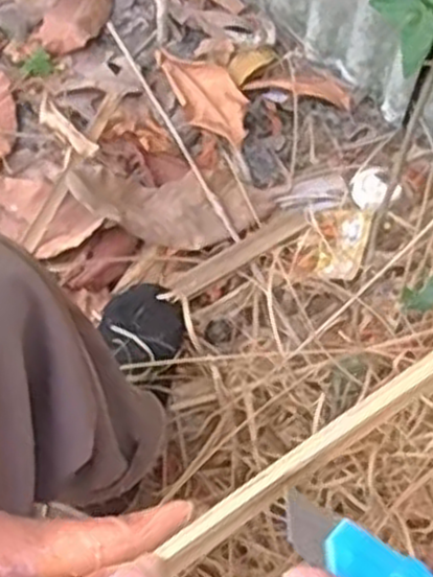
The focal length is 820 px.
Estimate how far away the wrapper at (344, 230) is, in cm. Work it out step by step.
Opposite edges: (360, 170), (323, 279)
True span ≈ 13.4 cm
Apparent span = √((360 - 323)² + (279 - 170)²) = 115 px
Distance = focal length × true span / apparent span = 820 × 13.4 / 115 = 95.5 cm
